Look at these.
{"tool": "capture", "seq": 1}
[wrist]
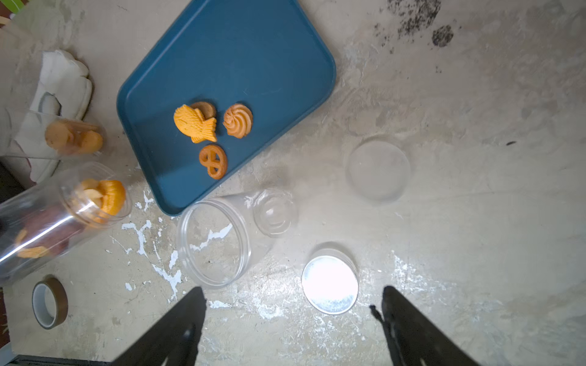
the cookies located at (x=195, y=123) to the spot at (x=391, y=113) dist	235 mm.
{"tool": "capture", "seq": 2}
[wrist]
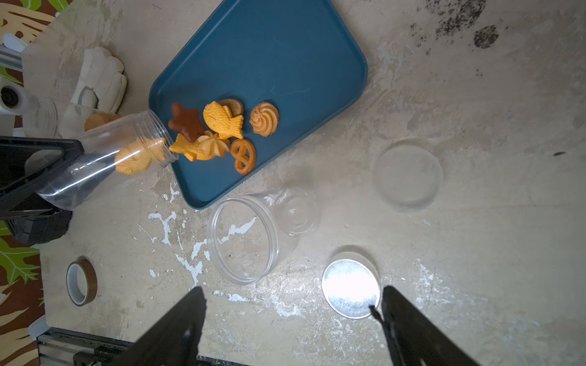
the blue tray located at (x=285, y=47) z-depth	264 mm.
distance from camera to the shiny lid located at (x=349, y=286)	233 mm.
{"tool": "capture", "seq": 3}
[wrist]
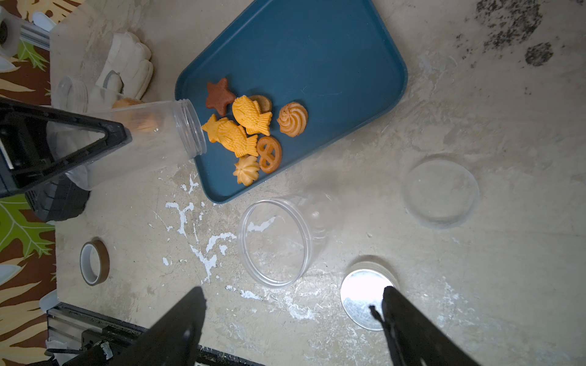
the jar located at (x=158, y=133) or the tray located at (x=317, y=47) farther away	The tray.
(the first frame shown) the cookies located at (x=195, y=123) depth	264 mm.
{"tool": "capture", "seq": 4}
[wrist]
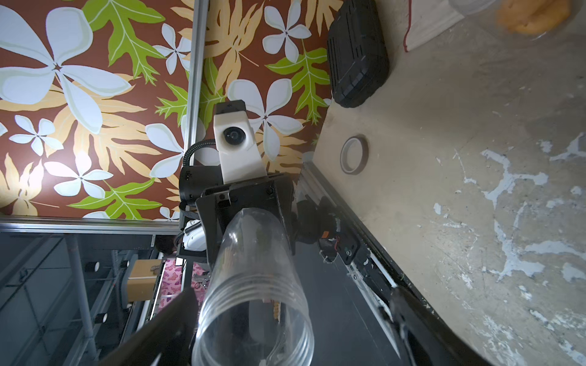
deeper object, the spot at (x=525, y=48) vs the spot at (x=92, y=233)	The spot at (x=92, y=233).
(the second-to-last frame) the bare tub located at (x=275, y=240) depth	157 mm.
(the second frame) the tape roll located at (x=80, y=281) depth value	467 mm.
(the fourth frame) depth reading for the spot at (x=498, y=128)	270 mm.
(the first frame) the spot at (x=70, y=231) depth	198 mm.
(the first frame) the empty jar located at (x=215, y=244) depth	154 mm.
